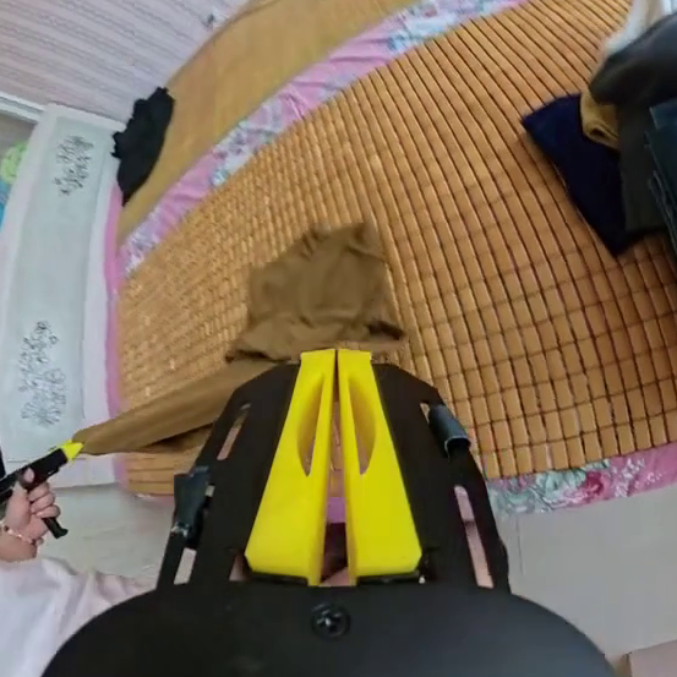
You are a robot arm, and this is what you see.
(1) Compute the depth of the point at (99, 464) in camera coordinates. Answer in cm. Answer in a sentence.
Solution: The range from the camera to the point at (99, 464) is 115.6 centimeters.
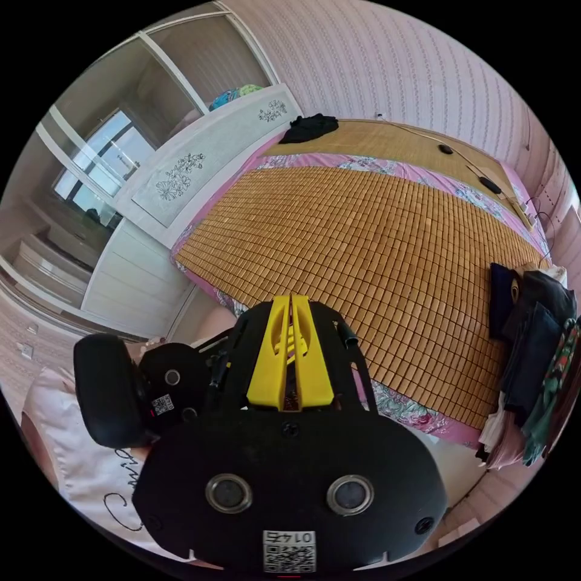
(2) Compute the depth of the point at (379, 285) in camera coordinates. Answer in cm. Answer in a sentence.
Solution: The range from the camera to the point at (379, 285) is 45.6 centimeters.
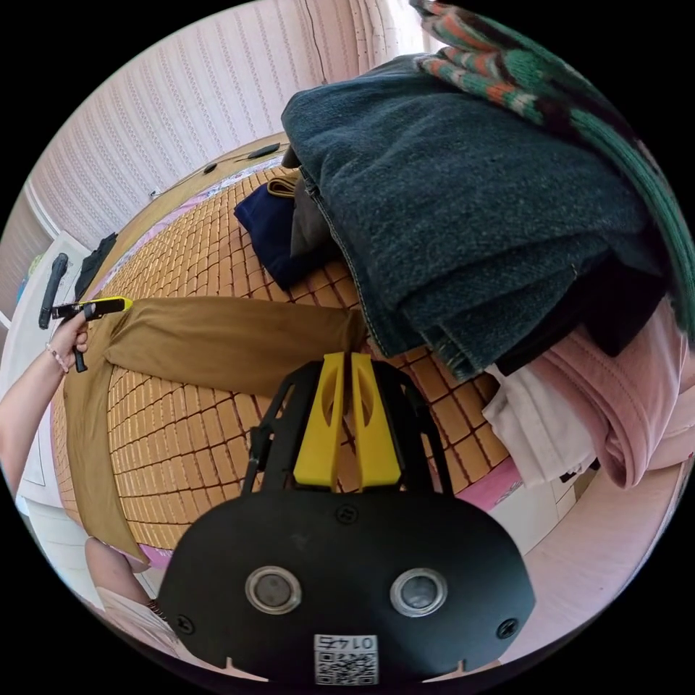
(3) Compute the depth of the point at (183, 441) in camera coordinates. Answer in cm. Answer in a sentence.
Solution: The range from the camera to the point at (183, 441) is 17.6 centimeters.
